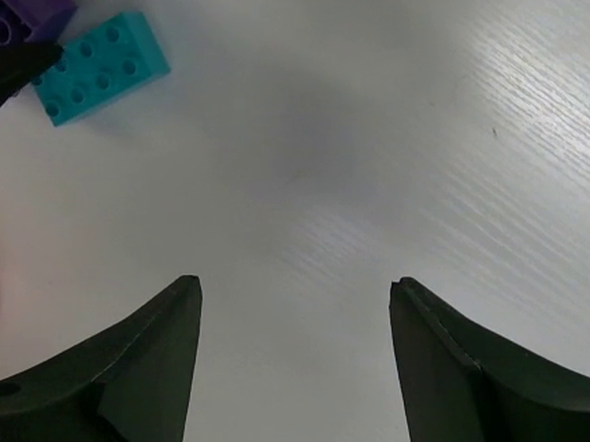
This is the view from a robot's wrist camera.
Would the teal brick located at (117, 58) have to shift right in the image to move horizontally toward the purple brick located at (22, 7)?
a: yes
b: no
b

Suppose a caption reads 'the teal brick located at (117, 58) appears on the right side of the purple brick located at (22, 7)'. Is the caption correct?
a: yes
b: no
a

